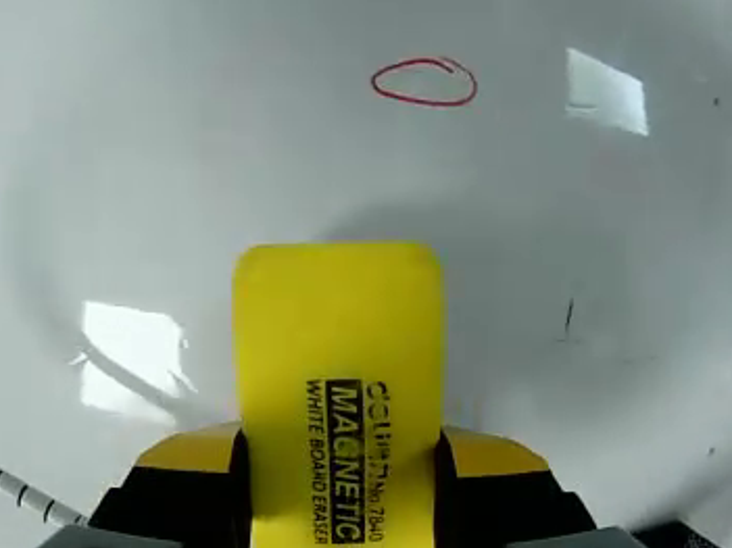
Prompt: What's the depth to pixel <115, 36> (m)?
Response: 0.153 m

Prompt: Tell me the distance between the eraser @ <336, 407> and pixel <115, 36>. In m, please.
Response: 0.182 m

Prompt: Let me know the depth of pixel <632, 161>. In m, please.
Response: 0.170 m

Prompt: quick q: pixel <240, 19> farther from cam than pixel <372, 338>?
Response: Yes

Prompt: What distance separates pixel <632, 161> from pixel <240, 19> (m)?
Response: 0.185 m

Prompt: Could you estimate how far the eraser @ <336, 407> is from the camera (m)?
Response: 0.094 m

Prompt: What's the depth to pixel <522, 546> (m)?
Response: 0.058 m

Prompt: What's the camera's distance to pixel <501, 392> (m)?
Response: 0.164 m

